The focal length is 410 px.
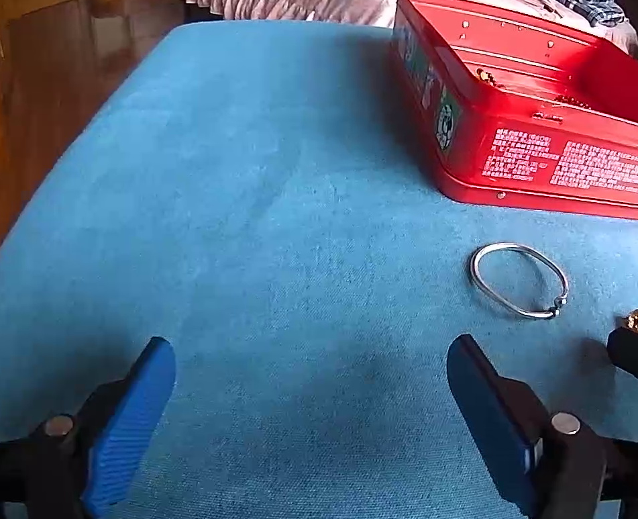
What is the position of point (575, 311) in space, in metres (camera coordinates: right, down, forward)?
(0.121, 0.026, 0.167)

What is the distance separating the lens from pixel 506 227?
0.201 m

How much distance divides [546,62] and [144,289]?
1.402 ft

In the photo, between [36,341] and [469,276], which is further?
[469,276]

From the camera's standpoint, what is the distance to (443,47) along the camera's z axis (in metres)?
0.200

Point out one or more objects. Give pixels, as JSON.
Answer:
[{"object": "bangle", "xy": [473, 267]}]

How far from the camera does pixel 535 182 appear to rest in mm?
199

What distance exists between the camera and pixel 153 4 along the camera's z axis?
7.928ft

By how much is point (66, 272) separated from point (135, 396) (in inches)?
4.17

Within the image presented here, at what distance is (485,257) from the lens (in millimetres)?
186

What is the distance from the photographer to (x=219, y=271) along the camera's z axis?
170mm

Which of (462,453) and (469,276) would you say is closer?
(462,453)

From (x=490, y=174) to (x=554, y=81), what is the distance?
0.278m

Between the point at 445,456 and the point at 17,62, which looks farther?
the point at 17,62

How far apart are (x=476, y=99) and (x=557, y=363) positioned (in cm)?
12.3

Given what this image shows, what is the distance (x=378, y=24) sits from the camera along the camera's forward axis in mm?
831

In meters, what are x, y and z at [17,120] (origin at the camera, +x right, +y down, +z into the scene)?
(-1.189, -0.523, 1.232)

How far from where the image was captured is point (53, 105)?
1314mm
